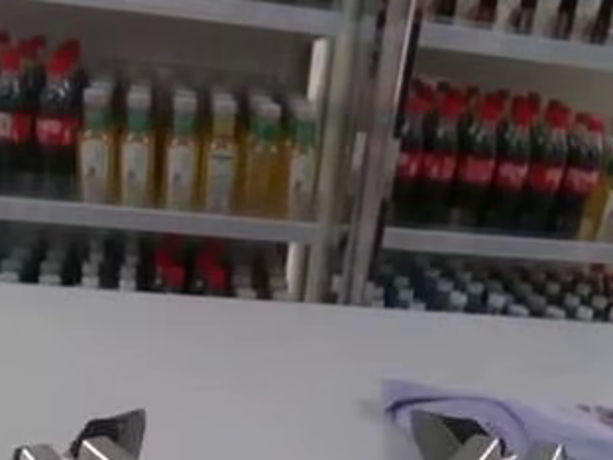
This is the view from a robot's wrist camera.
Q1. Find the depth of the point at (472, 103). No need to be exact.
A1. 1.3 metres

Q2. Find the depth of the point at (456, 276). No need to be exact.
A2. 1.4 metres

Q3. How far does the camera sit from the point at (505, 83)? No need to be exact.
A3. 1.6 metres

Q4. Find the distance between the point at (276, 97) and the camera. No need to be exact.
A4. 1.2 metres

